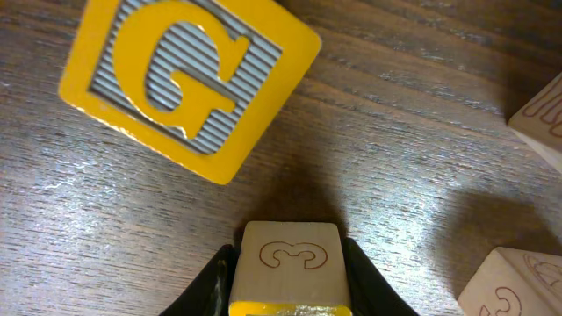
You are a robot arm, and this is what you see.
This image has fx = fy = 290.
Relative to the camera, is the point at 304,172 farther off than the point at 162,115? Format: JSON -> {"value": true}
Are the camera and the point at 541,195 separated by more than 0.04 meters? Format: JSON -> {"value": true}
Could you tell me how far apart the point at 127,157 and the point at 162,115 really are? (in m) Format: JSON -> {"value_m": 0.05}
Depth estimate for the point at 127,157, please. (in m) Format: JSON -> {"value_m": 0.08}
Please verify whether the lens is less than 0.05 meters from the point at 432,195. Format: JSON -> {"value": false}
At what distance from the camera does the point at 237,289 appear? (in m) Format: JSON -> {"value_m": 0.07}
